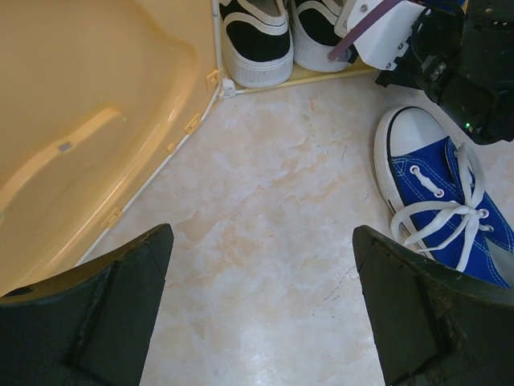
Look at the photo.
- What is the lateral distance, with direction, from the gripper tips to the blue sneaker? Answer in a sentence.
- The sideways correction needed to align the end effector with the blue sneaker is 17.3 centimeters to the right.
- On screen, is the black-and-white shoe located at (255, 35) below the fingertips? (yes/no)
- No.
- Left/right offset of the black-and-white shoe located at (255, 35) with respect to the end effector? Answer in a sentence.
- The TCP must translate sideways to align with the black-and-white shoe located at (255, 35), by 0.9 centimeters to the left.
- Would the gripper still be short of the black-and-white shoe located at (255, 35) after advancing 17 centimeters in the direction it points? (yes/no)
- yes
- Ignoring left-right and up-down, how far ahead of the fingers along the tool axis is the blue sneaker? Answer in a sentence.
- Along where the gripper points, the separation between its tips and the blue sneaker is 13.8 centimeters.
